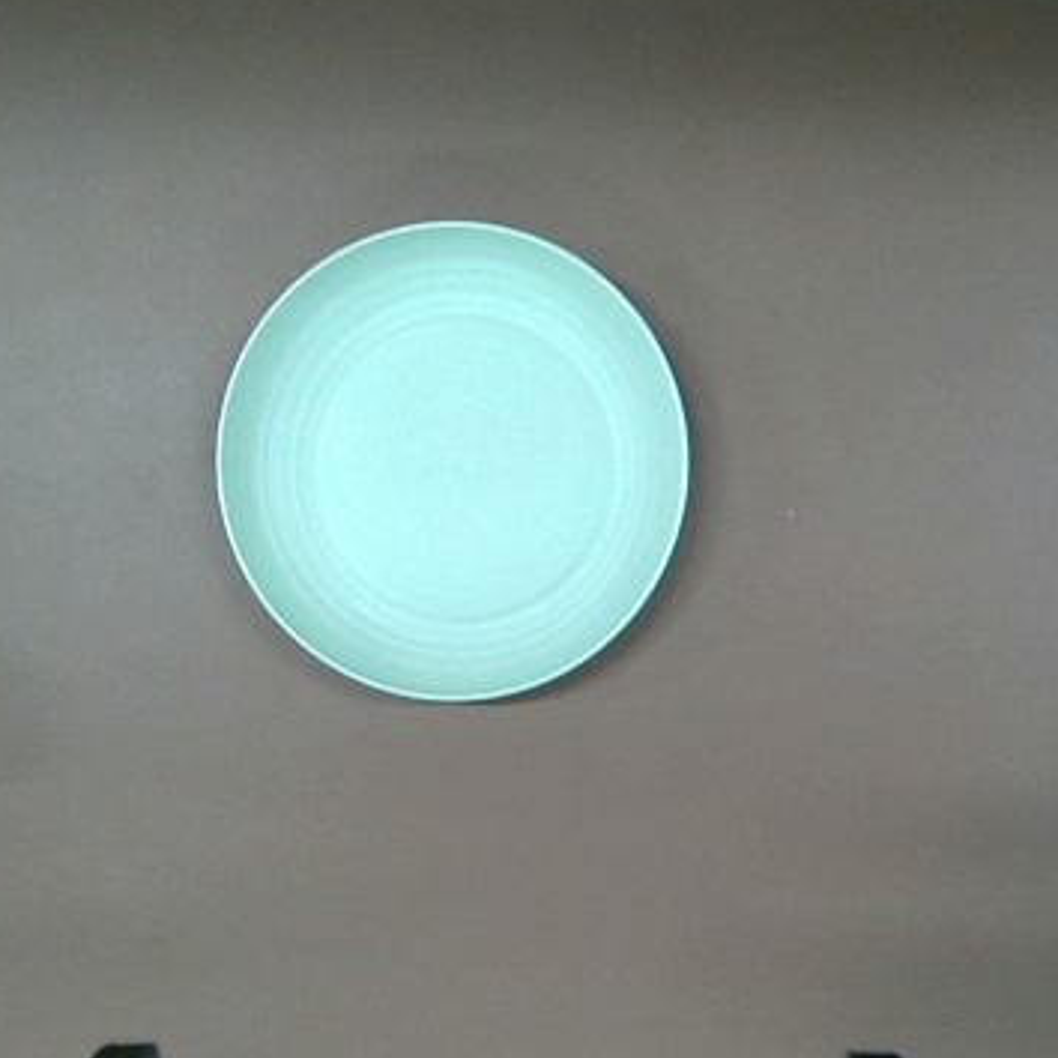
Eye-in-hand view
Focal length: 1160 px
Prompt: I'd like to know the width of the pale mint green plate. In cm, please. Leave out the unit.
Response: 22.9

